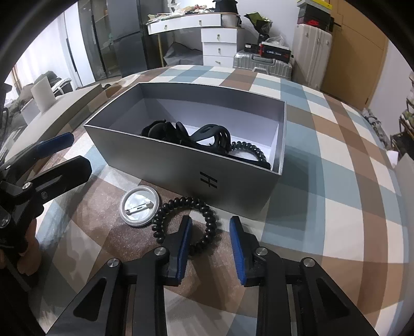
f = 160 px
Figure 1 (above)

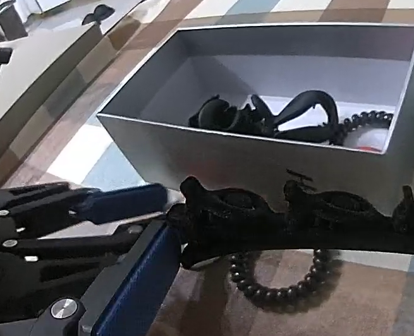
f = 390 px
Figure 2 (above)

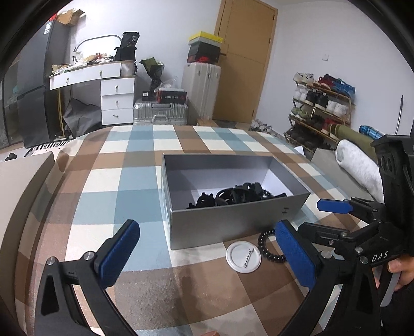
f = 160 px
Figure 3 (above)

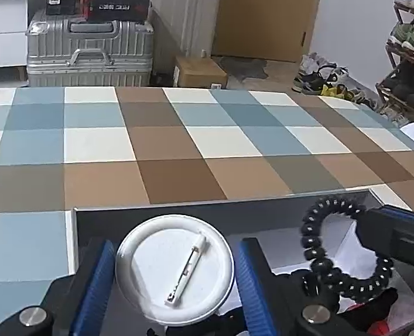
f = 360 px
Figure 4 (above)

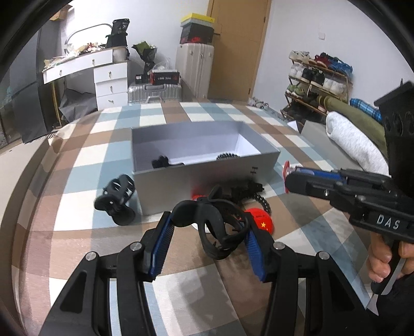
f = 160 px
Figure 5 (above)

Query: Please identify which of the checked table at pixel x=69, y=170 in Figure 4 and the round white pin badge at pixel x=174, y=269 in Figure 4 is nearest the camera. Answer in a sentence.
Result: Of the checked table at pixel x=69, y=170 in Figure 4 and the round white pin badge at pixel x=174, y=269 in Figure 4, the shallower in depth is the round white pin badge.
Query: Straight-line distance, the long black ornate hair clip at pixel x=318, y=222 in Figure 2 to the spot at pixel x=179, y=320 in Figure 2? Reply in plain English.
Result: Straight-line distance, the long black ornate hair clip at pixel x=318, y=222 in Figure 2 to the spot at pixel x=179, y=320 in Figure 2: 12.2 cm.
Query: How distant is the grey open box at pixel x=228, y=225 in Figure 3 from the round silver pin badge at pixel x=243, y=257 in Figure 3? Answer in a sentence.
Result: The estimated distance from the grey open box at pixel x=228, y=225 in Figure 3 to the round silver pin badge at pixel x=243, y=257 in Figure 3 is 4.6 cm.
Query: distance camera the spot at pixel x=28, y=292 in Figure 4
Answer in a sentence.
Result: The camera is separated from the spot at pixel x=28, y=292 in Figure 4 by 18.1 cm.
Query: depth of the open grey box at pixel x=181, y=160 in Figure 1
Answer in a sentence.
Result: The depth of the open grey box at pixel x=181, y=160 in Figure 1 is 10.1 cm.
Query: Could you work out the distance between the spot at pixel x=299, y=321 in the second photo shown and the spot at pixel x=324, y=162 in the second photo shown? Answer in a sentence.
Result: Between the spot at pixel x=299, y=321 in the second photo shown and the spot at pixel x=324, y=162 in the second photo shown, the distance is 7.7 cm.
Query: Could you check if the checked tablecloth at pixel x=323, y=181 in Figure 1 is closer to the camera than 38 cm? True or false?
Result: true
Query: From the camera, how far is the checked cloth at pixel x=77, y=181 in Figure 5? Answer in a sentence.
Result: The checked cloth at pixel x=77, y=181 in Figure 5 sits 18.5 cm from the camera.
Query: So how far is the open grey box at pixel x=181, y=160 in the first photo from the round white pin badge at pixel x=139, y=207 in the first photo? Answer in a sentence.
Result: A straight line from the open grey box at pixel x=181, y=160 in the first photo to the round white pin badge at pixel x=139, y=207 in the first photo would be 6.9 cm long.
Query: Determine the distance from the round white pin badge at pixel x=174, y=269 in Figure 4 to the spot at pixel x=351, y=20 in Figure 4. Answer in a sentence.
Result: The spot at pixel x=351, y=20 in Figure 4 lies at a distance from the round white pin badge at pixel x=174, y=269 in Figure 4 of about 223.5 cm.
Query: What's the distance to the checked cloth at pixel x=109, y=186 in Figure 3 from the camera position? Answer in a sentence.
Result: The scene depth at the checked cloth at pixel x=109, y=186 in Figure 3 is 21.5 cm.
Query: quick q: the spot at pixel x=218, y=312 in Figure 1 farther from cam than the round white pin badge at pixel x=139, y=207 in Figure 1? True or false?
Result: false
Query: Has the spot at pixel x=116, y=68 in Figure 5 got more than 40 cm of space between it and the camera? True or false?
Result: true
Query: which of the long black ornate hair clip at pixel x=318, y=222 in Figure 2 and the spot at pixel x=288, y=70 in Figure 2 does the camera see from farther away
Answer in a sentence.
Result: Comparing the spot at pixel x=288, y=70 in Figure 2 and the long black ornate hair clip at pixel x=318, y=222 in Figure 2, the more distant object is the spot at pixel x=288, y=70 in Figure 2.
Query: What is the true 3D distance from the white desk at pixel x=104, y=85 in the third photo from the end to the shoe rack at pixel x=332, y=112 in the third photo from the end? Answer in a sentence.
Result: The segment joining the white desk at pixel x=104, y=85 in the third photo from the end and the shoe rack at pixel x=332, y=112 in the third photo from the end has a length of 205.2 cm.
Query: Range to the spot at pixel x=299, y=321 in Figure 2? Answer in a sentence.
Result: The z-distance from the camera to the spot at pixel x=299, y=321 in Figure 2 is 17.0 cm.
